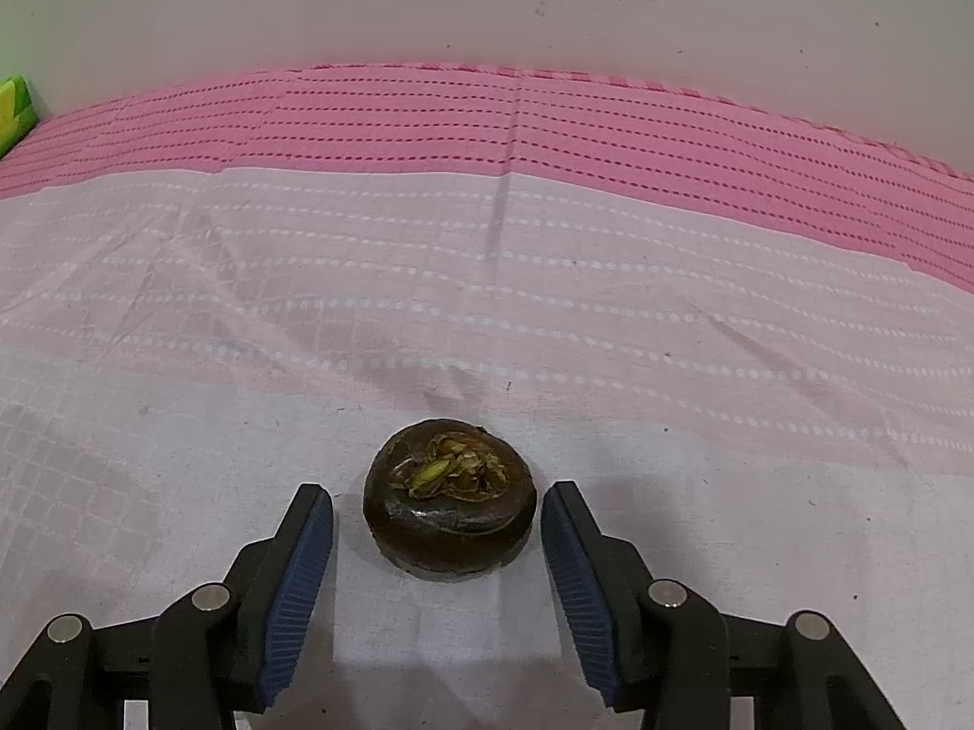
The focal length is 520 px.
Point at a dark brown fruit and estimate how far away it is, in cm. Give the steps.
Pixel: (450, 497)
Endpoints: (365, 482), (534, 513)
Apparent size = sqrt((534 - 365)^2 + (513 - 482)^2) = 172 px
Physical size ≈ 3.8 cm
Depth = focal length * physical size / apparent size = 520 * 3.8 / 172 = 11.5 cm
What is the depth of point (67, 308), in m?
0.178
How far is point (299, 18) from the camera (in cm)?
29.4
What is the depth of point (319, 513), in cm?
10.7
